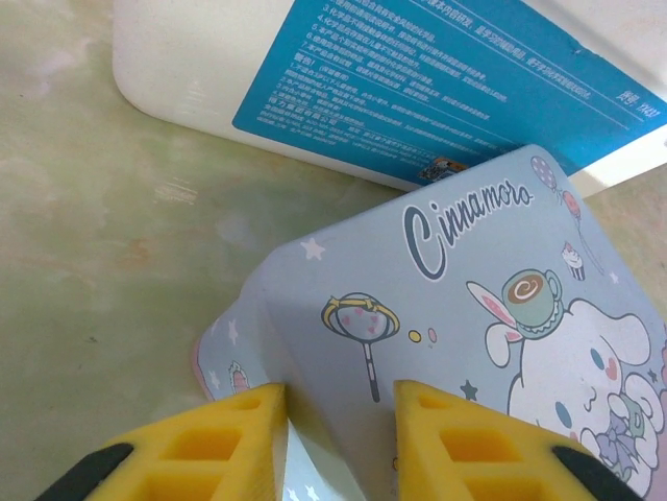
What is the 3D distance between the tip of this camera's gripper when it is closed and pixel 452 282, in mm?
46

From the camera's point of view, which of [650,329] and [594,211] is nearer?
[650,329]

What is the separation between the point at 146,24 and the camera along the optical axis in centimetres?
13.4

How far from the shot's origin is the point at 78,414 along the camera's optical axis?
12.4cm

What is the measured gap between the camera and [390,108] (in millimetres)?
172

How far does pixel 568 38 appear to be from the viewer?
14.3 centimetres

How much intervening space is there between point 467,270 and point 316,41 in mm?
92

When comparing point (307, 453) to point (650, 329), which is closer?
point (307, 453)

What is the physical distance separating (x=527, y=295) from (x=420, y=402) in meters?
0.074

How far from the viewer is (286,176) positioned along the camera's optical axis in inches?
8.08

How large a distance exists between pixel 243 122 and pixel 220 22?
0.048m

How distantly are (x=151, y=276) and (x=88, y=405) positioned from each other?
1.86 inches

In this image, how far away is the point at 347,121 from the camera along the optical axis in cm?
17.9

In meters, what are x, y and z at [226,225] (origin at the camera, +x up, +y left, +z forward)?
(0.010, 0.046, 0.177)

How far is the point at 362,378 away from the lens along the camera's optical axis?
0.293 feet

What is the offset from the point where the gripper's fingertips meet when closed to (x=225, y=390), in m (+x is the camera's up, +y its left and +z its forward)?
(-0.013, 0.034, 0.030)

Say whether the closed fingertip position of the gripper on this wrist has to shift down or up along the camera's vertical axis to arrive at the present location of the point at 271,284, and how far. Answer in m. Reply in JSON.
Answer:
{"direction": "up", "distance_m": 0.022}

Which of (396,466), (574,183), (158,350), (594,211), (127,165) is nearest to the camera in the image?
(396,466)

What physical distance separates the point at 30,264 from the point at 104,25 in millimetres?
121

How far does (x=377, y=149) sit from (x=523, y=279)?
0.094 metres

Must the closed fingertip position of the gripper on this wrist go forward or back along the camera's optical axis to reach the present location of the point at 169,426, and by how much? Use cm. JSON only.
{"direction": "back", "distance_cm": 2.6}

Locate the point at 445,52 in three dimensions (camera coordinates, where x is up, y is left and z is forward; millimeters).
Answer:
(71, -40, 146)

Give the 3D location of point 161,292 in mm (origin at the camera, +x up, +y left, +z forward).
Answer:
(-16, 64, 151)

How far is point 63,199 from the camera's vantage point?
0.147 m

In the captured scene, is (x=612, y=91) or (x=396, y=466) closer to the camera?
(x=396, y=466)

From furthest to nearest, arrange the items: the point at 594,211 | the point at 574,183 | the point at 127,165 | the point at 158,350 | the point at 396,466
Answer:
the point at 594,211 > the point at 574,183 > the point at 127,165 > the point at 158,350 > the point at 396,466

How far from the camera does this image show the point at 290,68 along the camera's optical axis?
150 mm
